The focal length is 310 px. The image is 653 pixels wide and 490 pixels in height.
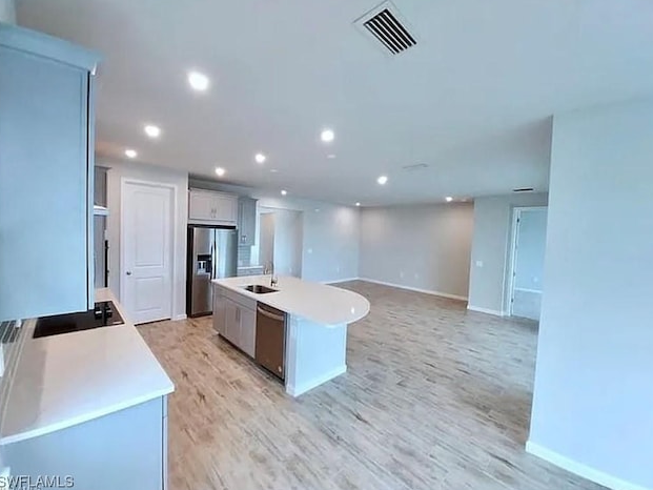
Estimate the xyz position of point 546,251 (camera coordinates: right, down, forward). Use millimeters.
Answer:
(1612, 50, 2256)

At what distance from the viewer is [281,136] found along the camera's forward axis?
120 inches

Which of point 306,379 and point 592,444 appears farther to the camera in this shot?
point 306,379

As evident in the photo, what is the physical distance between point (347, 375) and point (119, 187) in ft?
13.5

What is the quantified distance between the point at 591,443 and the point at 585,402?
0.28 meters

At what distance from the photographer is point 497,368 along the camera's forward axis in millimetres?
3844

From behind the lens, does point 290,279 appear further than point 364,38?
Yes

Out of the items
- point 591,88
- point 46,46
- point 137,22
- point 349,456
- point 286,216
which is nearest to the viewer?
point 46,46

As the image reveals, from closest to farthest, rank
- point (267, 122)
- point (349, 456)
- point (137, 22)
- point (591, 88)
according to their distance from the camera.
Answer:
point (137, 22) < point (591, 88) < point (349, 456) < point (267, 122)

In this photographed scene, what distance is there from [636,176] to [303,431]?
293 centimetres

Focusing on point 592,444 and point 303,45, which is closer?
point 303,45

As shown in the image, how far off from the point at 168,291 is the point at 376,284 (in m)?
6.12

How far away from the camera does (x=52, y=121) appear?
3.55 feet

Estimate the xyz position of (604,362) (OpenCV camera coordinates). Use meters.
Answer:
(1.83, 0.77, 2.03)

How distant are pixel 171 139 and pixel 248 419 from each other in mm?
2849

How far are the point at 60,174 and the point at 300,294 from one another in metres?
2.67

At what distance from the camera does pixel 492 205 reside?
651 cm

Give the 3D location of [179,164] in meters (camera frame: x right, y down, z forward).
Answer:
(-2.18, -1.19, 4.59)

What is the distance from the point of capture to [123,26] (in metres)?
1.45

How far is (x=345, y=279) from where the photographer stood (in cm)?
1000

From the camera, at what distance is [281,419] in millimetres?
2641

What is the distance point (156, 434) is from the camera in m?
1.49

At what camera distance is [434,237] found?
8426mm
